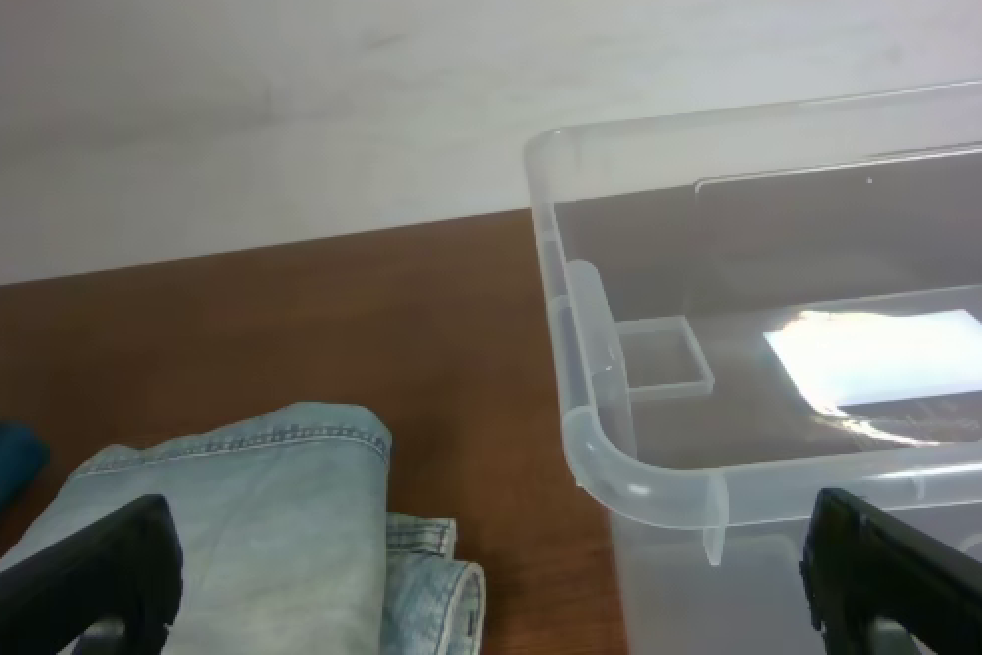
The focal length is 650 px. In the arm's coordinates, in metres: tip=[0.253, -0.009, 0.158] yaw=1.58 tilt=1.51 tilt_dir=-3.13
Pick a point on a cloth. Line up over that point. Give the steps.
Cloth: at (299, 574)
Going straight down, the gripper lands: below the image
Offset right in the image ≈ -0.092 m
Offset up in the image ≈ 0.096 m
Image right, in the arm's axes = (cos(yaw), sin(yaw)) = (cos(1.58), sin(1.58)) = (-0.009, 1.000)
Image up, in the arm's axes = (-sin(yaw), cos(yaw)) = (-1.000, -0.009)
Move = offset right · image right + offset up · image up = -0.092 · (-0.009, 1.000) + 0.096 · (-1.000, -0.009) = (-0.095, -0.093) m
New position = tip + move = (0.253, -0.009) + (-0.095, -0.093) = (0.158, -0.102) m
Length of the move = √((-0.095)² + (-0.093)²) = 0.133 m
Lined up before the move (within 0.02 m)? 0.133 ≥ 0.02, so no
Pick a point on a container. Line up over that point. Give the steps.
Container: at (839, 263)
Going straight down, the gripper lands: below the image
Offset right in the image ≈ 0.196 m
Offset up in the image ≈ 0.286 m
Image right, in the arm's axes = (cos(yaw), sin(yaw)) = (cos(1.58), sin(1.58)) = (-0.009, 1.000)
Image up, in the arm's axes = (-sin(yaw), cos(yaw)) = (-1.000, -0.009)
Move = offset right · image right + offset up · image up = 0.196 · (-0.009, 1.000) + 0.286 · (-1.000, -0.009) = (-0.288, 0.193) m
New position = tip + move = (0.253, -0.009) + (-0.288, 0.193) = (-0.035, 0.184) m
Length of the move = √((-0.288)² + 0.193²) = 0.347 m
Lined up before the move (within 0.02 m)? 0.347 ≥ 0.02, so no
